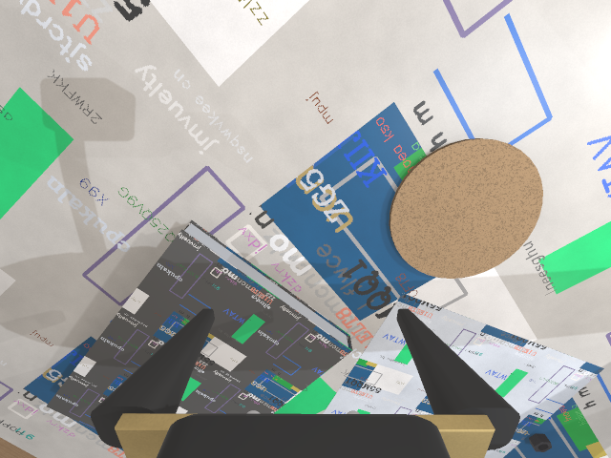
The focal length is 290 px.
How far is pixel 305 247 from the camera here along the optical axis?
8.64 inches

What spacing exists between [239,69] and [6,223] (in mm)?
211

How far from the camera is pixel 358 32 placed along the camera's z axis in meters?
0.165

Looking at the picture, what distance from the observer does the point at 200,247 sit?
0.656 ft

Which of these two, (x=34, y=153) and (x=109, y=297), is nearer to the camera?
(x=34, y=153)

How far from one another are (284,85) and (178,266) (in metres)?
0.143

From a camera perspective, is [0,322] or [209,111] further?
[0,322]

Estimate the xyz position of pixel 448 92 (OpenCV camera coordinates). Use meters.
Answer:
(0.088, -0.084, 0.176)

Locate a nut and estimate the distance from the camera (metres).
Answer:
[539,443], 0.292 metres

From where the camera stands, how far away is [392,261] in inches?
8.78

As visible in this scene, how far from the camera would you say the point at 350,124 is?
0.185 m

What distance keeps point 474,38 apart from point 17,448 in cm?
299.4

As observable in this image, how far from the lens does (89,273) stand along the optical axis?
0.232m

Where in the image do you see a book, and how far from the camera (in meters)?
(239, 349), 0.236 meters

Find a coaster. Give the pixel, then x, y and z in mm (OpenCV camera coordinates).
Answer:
[466, 208], at (113, -14, 201)

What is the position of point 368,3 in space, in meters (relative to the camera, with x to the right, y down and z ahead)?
(0.035, -0.126, 0.160)

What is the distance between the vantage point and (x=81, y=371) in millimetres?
249

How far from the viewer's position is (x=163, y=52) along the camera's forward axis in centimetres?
17.0

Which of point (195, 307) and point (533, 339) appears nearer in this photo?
point (195, 307)
